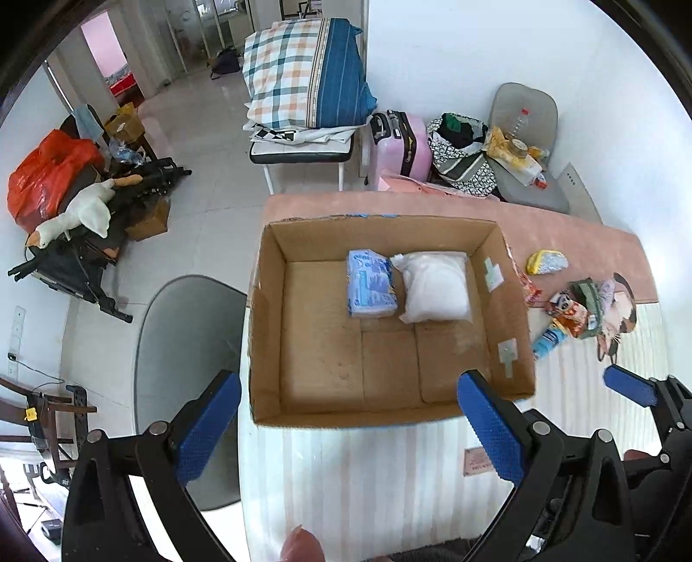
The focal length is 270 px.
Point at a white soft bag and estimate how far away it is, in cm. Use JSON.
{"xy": [434, 287], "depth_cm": 33.7}
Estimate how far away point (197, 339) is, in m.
0.328
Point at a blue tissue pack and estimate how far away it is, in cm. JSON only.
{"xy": [371, 288], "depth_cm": 35.9}
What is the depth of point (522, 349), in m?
0.275
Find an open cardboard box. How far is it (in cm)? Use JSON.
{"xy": [514, 346], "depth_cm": 29.3}
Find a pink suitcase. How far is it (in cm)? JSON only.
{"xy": [398, 143], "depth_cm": 85.1}
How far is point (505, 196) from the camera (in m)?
0.866
